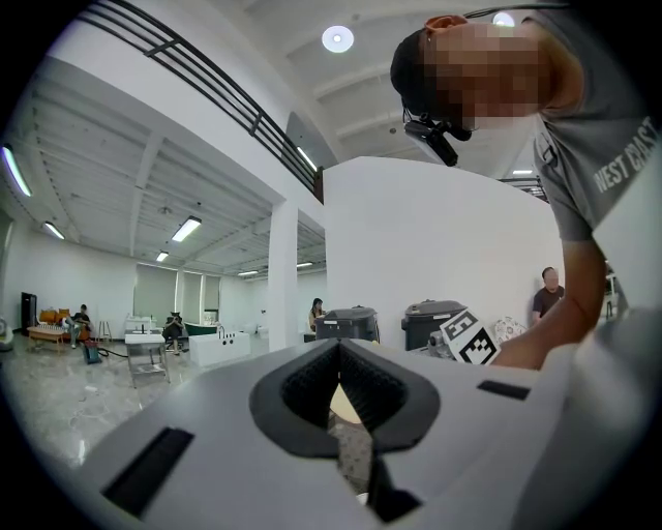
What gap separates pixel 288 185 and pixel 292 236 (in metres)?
0.651

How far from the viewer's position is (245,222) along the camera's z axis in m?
2.573

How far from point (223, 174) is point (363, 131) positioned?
487.4 centimetres

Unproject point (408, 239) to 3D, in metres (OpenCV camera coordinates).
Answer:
(1.047, -0.345, 2.036)

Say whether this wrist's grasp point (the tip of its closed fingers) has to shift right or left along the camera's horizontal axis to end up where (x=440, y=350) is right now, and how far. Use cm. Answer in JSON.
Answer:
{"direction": "right", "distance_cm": 16.8}

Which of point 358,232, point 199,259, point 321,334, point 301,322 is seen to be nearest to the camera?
point 321,334

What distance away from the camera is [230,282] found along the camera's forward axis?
600.3 centimetres

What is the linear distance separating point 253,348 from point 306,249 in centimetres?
347.2

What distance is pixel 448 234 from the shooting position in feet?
5.959

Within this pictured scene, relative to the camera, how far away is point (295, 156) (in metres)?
2.265

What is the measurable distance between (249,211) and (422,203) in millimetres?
2660

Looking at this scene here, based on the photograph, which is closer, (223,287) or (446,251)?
(446,251)

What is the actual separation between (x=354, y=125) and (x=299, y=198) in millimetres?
4236

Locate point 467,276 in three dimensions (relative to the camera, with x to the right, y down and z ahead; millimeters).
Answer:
(1724, 159, 1645)

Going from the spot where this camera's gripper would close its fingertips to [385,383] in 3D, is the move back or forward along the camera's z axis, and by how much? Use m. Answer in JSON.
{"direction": "back", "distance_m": 0.041}

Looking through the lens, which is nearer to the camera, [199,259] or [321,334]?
[321,334]

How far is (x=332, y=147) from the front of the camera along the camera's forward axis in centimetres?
373.5

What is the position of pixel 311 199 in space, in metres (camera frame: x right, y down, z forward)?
(-0.314, -1.002, 2.293)

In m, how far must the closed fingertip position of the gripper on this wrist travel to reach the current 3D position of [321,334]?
1.419

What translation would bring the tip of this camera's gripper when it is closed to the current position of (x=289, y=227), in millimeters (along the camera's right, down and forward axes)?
(-497, -476, 1606)

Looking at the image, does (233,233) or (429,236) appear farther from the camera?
(233,233)

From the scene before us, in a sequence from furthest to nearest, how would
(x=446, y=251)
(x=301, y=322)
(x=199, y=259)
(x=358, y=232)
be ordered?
(x=301, y=322) > (x=199, y=259) > (x=358, y=232) > (x=446, y=251)

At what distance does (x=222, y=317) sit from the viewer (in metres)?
5.321

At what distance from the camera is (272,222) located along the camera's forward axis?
176.3 cm

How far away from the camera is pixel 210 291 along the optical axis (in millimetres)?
5429

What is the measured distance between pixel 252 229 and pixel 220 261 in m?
3.065

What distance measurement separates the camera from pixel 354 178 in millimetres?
2559
